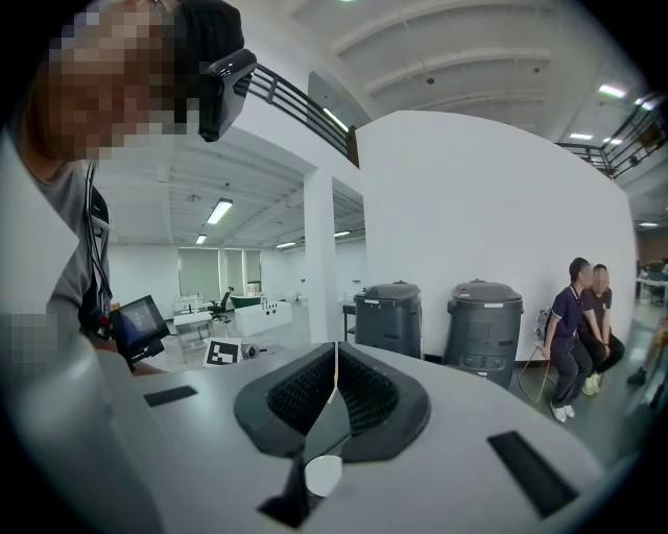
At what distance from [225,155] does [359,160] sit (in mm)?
1883

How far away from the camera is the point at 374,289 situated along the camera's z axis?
155.2cm

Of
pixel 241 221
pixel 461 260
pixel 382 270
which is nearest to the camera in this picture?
pixel 461 260

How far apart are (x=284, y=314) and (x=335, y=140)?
174.86 inches

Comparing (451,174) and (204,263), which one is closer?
(451,174)

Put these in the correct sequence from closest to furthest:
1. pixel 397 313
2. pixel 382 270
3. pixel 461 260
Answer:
1. pixel 397 313
2. pixel 461 260
3. pixel 382 270

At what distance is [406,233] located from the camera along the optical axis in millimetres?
1908

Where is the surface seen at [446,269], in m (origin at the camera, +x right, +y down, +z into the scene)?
(1.340, 0.038, 1.656)

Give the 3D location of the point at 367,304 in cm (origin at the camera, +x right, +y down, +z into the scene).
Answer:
(31.4, 34.6, 141.3)

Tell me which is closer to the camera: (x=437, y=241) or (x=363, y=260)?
(x=437, y=241)

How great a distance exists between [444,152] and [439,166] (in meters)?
0.202

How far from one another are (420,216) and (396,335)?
1.439 meters

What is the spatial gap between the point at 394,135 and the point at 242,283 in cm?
622.1

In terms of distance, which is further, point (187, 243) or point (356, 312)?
point (187, 243)

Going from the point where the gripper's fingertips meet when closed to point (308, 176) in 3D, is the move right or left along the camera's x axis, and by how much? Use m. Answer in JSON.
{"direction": "left", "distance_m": 0.264}

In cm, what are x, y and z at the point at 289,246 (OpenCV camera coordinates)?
(-163.3, -73.4, 571.6)

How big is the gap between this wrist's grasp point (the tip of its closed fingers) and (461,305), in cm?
142.0

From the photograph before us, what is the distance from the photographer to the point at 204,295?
467.8 cm

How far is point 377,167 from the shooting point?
6.727ft

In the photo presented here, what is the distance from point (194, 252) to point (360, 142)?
6.009 metres

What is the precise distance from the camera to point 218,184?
1774mm

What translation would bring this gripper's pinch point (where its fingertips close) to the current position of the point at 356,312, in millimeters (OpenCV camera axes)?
(229, 396, 1396)

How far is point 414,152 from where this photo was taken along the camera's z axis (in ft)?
5.599

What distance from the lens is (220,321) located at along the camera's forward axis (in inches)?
171.80

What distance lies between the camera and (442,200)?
1.607 meters

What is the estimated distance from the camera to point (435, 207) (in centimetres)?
166.4

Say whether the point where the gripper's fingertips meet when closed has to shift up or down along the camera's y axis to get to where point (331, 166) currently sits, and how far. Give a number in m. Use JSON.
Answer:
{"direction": "up", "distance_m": 1.199}
